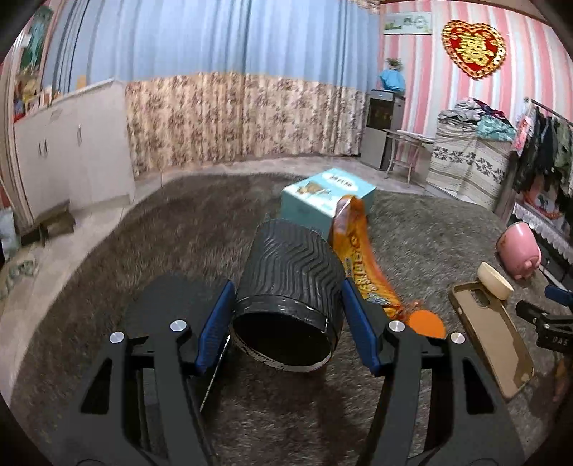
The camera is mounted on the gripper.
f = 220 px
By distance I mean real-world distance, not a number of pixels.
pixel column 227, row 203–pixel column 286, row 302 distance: 22.4 cm
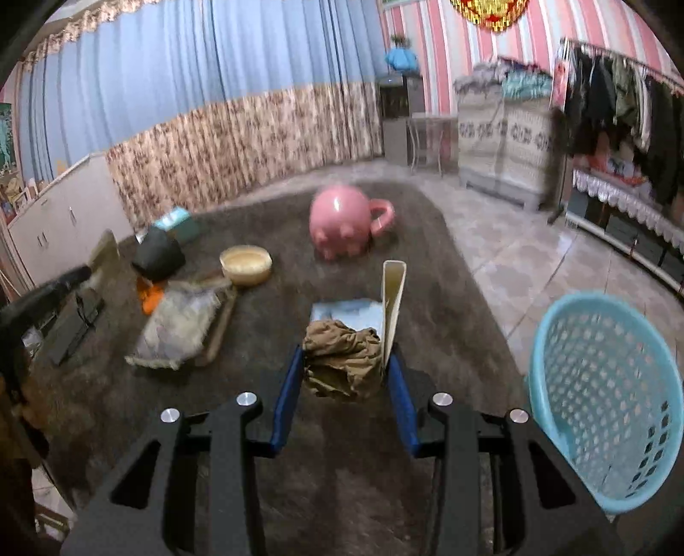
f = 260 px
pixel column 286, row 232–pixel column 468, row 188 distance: 195.8 cm
